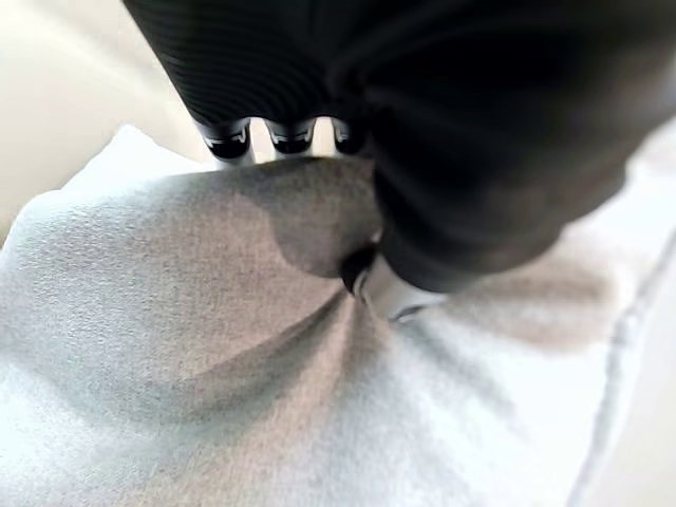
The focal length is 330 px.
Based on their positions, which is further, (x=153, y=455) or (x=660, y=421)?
(x=660, y=421)

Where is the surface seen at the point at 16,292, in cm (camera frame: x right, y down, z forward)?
(-12.6, 0.7, 12.5)

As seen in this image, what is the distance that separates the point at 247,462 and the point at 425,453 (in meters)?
0.068

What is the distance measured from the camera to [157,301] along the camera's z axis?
0.124 m

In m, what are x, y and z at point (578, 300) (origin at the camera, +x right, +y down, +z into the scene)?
(0.123, 0.015, 0.176)

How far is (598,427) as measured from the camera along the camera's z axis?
0.166 meters

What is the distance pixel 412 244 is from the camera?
0.243 feet

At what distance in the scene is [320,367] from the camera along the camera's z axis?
0.434 feet

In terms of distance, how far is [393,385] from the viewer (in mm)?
135

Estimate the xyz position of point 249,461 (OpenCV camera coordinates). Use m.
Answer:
(-0.035, 0.069, 0.121)

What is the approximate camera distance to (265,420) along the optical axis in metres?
0.125

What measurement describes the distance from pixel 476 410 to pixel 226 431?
104 millimetres

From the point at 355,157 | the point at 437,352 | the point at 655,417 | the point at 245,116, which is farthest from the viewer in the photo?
the point at 655,417

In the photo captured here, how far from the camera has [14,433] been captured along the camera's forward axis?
0.395ft

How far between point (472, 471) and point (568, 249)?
130 mm

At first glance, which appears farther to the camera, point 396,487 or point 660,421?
point 660,421

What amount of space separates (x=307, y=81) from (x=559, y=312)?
0.551 feet

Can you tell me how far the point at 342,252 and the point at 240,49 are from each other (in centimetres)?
7.8

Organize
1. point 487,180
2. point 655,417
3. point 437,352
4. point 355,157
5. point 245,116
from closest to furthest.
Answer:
1. point 487,180
2. point 245,116
3. point 355,157
4. point 437,352
5. point 655,417

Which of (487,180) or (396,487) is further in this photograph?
(396,487)

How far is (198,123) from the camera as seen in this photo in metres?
0.098

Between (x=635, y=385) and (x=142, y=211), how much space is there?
0.838 feet

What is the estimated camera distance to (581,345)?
0.171 meters
